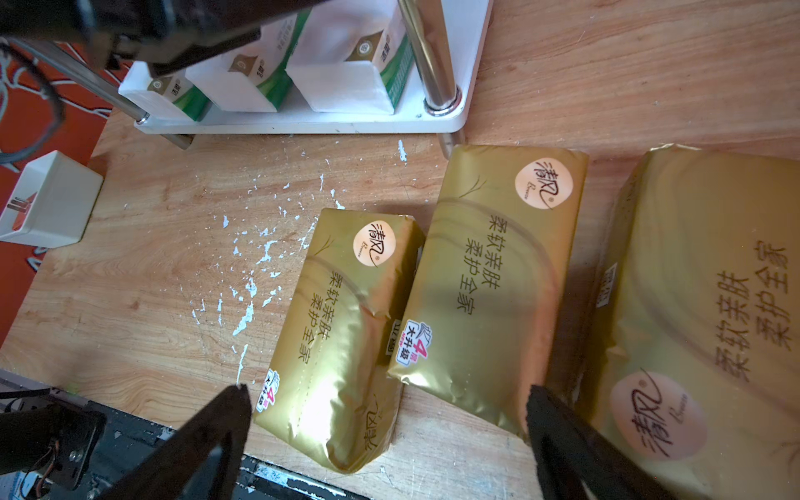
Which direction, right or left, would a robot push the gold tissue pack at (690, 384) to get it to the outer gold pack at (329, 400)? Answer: left
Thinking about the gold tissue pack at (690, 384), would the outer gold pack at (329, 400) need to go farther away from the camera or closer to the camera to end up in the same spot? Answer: closer
